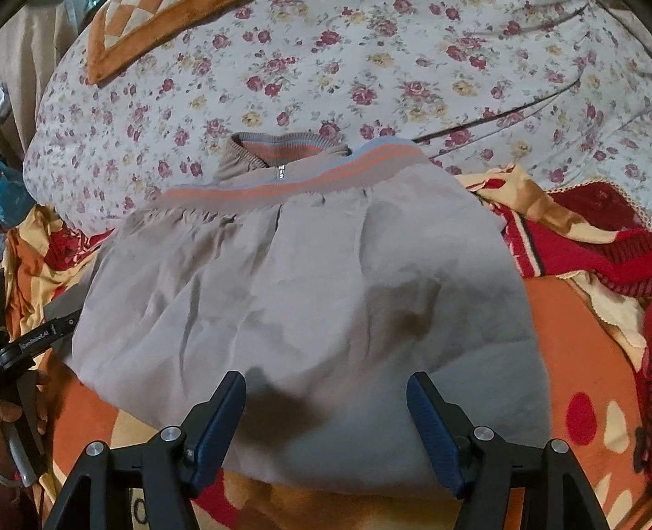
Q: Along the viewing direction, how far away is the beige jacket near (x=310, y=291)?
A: ~16.1 cm
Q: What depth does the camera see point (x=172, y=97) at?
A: ~34.4 cm
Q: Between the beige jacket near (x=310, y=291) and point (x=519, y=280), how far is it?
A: ~12.1 cm
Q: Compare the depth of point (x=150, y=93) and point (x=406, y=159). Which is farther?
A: point (x=150, y=93)
